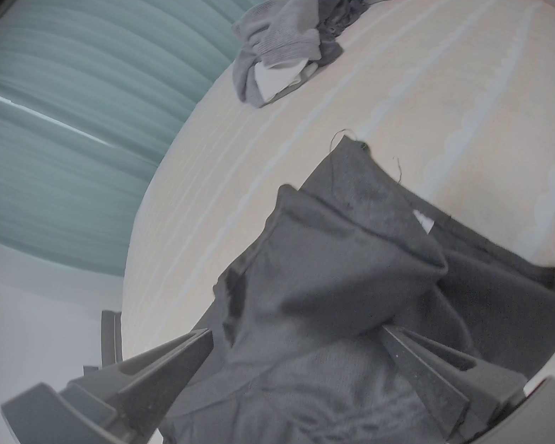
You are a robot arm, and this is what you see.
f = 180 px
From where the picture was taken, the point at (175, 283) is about 308 millimeters away.
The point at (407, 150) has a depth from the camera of 116 millimeters.
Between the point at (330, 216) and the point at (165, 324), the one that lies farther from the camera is the point at (165, 324).
